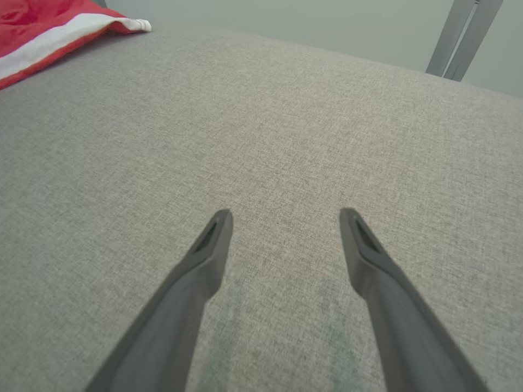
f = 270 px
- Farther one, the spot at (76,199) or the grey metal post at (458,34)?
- the grey metal post at (458,34)
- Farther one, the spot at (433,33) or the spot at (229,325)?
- the spot at (433,33)
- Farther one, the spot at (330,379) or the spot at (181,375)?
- the spot at (330,379)
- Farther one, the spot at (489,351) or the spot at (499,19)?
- the spot at (499,19)
